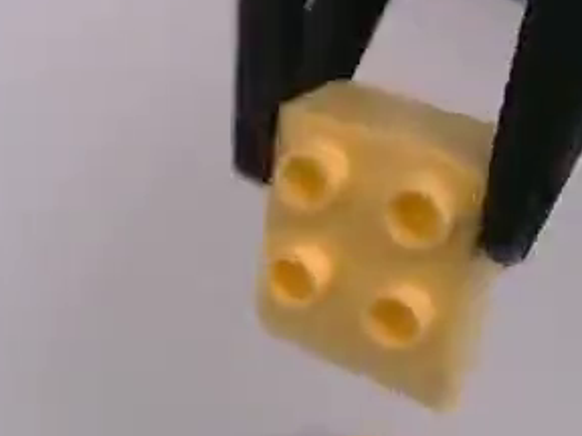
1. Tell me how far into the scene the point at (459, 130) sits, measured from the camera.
0.111 meters
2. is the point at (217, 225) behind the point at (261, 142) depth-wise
Yes
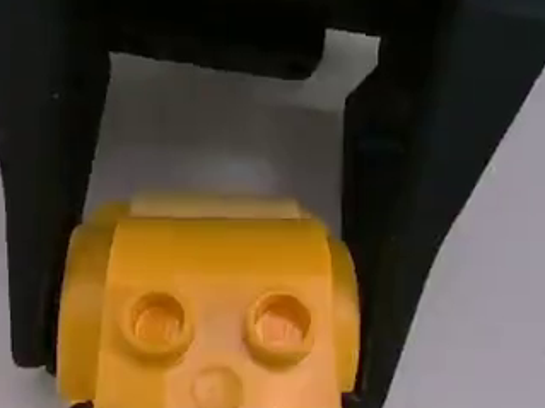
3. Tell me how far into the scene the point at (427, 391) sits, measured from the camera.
0.153 meters
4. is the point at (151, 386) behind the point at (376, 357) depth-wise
No
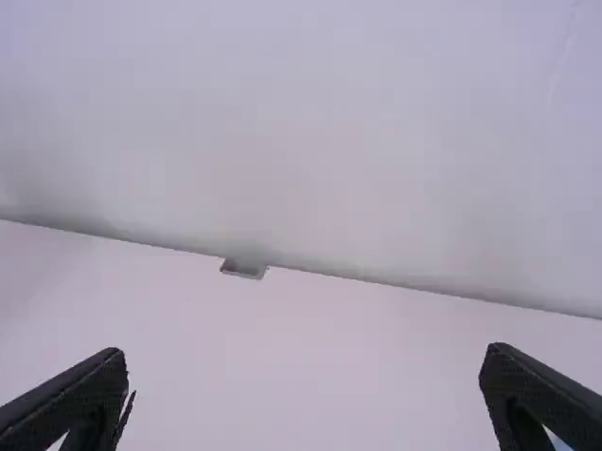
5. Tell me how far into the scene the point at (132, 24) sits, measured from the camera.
0.409 meters
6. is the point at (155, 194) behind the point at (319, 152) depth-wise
Yes
